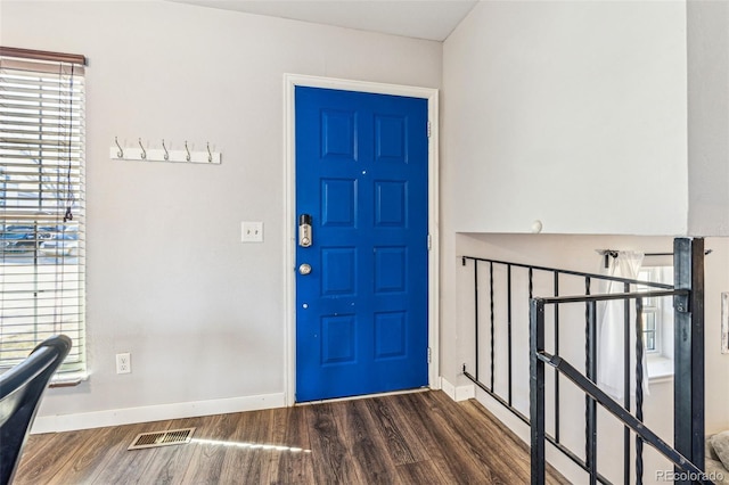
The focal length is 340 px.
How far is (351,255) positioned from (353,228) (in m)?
0.19

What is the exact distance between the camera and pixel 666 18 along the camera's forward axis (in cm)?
99

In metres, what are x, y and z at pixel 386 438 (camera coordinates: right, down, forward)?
(0.12, 1.07, 1.83)

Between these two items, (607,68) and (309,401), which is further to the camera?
(309,401)

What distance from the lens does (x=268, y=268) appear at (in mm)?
2166

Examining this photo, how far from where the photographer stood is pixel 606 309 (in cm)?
272

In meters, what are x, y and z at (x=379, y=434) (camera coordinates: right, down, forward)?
(0.09, 1.07, 1.87)

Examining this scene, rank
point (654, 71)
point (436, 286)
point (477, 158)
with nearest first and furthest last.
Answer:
1. point (654, 71)
2. point (477, 158)
3. point (436, 286)

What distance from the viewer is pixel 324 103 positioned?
2209 mm

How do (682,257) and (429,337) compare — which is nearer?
(682,257)

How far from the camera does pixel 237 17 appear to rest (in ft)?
6.89

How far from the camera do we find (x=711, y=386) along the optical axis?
9.50 ft

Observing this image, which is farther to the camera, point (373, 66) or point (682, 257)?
point (373, 66)

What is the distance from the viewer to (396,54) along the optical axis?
7.68ft

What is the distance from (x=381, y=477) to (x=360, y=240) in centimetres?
133

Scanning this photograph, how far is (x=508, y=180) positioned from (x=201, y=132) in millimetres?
1817

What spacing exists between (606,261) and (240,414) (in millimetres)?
2884

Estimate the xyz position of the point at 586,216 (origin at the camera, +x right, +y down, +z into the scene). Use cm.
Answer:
(86, -10, 130)

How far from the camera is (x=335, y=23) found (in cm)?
221

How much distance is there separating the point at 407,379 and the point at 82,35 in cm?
290

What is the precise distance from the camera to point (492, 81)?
1858 millimetres

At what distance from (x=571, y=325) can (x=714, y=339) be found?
4.66 feet

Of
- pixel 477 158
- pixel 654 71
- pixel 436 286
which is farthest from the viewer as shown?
pixel 436 286
